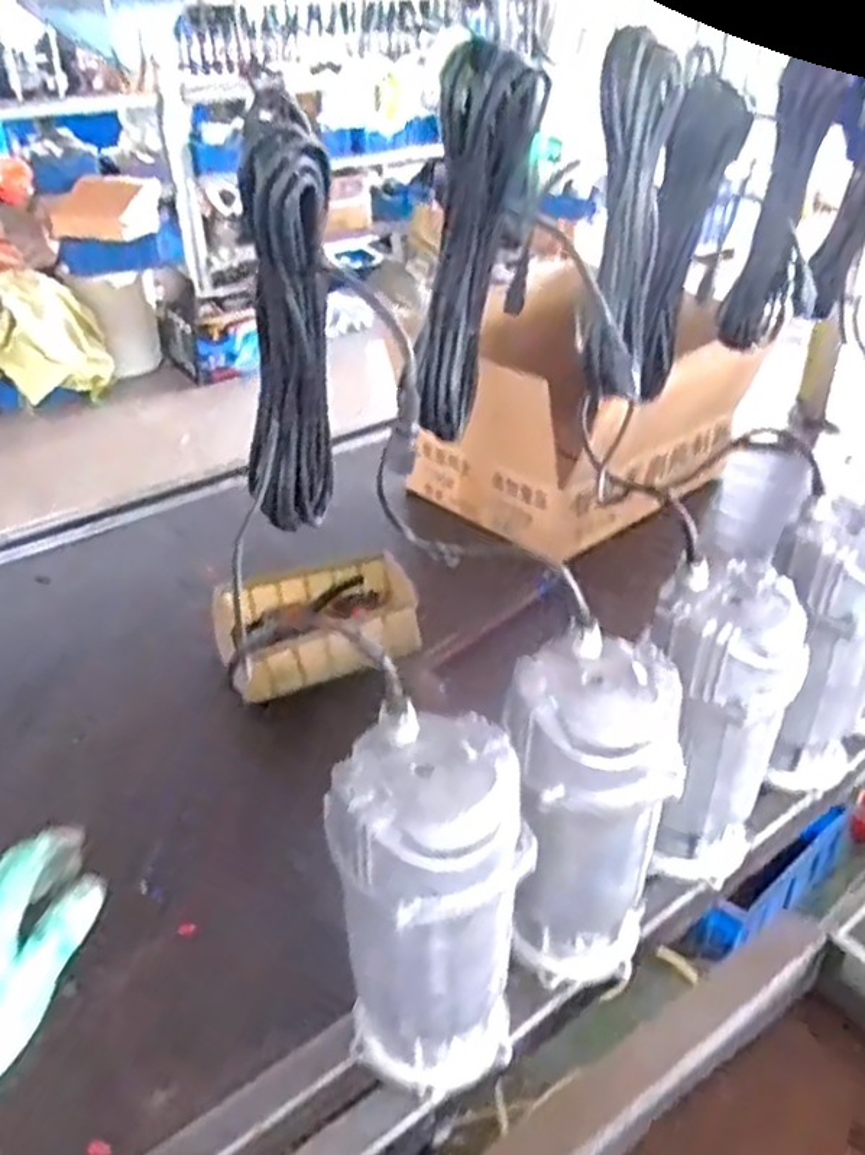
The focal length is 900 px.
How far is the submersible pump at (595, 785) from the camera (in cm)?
74.0
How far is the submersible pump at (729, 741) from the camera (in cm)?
82.5
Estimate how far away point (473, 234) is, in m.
0.814
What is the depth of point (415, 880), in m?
0.613
